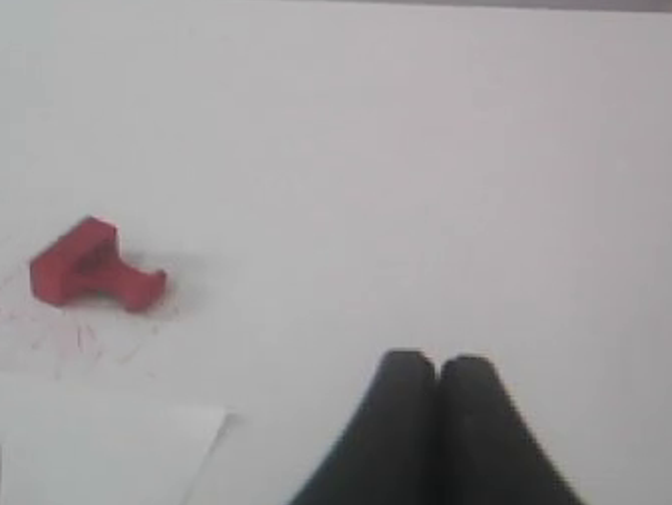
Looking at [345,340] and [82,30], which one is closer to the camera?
[345,340]

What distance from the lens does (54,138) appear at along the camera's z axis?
60.6cm

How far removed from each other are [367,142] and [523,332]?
0.596 feet

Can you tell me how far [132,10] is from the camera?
748 millimetres

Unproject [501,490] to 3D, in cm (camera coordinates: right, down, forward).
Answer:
(1.3, 1.9, 8.0)

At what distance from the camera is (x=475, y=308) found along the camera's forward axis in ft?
1.515

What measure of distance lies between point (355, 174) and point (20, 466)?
233 millimetres

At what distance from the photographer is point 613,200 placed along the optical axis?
52.0cm

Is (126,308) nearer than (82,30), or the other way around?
(126,308)

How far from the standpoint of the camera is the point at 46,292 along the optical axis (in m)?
0.484

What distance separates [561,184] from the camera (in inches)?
21.05

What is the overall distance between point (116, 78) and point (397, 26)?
199 millimetres

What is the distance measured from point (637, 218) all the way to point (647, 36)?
0.734ft

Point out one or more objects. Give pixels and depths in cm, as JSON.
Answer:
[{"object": "stamp", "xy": [94, 270], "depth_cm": 48.7}, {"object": "paper", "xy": [22, 504], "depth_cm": 39.7}]

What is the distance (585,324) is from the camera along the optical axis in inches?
17.63

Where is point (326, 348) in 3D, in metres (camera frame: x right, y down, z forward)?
(-0.004, 0.042, 0.448)

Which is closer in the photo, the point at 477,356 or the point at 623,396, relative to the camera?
the point at 477,356

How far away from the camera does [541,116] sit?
0.593 metres
